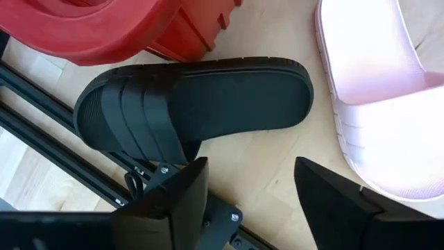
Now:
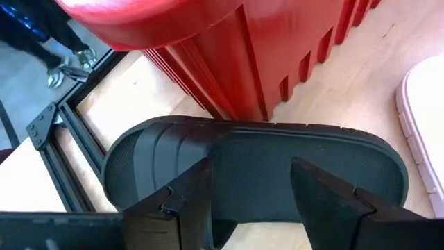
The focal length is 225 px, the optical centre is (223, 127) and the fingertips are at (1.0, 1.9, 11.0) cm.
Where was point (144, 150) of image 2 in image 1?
[111, 105]
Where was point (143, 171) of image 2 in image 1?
[116, 122]
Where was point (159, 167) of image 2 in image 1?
[130, 117]
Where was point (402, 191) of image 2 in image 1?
[307, 109]
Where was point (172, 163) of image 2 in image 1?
[140, 112]
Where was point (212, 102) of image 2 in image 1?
[160, 53]
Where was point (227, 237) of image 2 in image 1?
[195, 153]
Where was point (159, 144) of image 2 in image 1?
[123, 98]
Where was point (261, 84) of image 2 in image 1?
[199, 32]
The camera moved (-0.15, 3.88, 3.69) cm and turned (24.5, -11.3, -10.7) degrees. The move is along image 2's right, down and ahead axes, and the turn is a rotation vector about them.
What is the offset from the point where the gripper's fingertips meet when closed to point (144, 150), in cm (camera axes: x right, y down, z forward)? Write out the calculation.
Match in image 1: (111, 105)
Lens distortion: small
With the camera's turn undone = (111, 105) rotated by (-24.5, 11.3, 10.7) degrees = (156, 186)
Parallax in y = 186 - 150 = 36 px
Pixels from centre = 186 - 127 = 59 px
Depth = (focal length · move down - pixels from centre · move ahead) / parallax = (225 · 3.88 - 59 · 3.69) / 36 = (873 - 217.71) / 36 = 655.29 / 36 = 18.2 cm
Right of the camera = (x - centre x) · depth / focal length = (144 - 223) · 18.2 / 225 = -6.4 cm
Down from the camera = (y - centre y) · depth / focal length = (150 - 127) · 18.2 / 225 = 1.9 cm
Offset = (right, down, depth) - fingertips = (-6.4, 1.9, 18.2) - (1.0, 1.9, 11.0) = (-7.4, 0.0, 7.2) cm
Between the fingers? no
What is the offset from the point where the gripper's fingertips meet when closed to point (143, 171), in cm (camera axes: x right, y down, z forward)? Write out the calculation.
Match in image 1: (116, 122)
Lens distortion: small
With the camera's turn undone = (116, 122) rotated by (-24.5, 11.3, 10.7) degrees = (155, 203)
Parallax in y = 203 - 171 = 32 px
Pixels from centre = 203 - 127 = 76 px
Depth = (focal length · move down - pixels from centre · move ahead) / parallax = (225 · 3.88 - 76 · 3.69) / 32 = (873 - 280.44) / 32 = 592.56 / 32 = 18.5 cm
Right of the camera = (x - centre x) · depth / focal length = (143 - 223) · 18.5 / 225 = -6.6 cm
Down from the camera = (y - centre y) · depth / focal length = (171 - 127) · 18.5 / 225 = 3.6 cm
Offset = (right, down, depth) - fingertips = (-6.6, 3.6, 18.5) - (1.0, 1.9, 11.0) = (-7.6, 1.7, 7.5) cm
Between the fingers? no
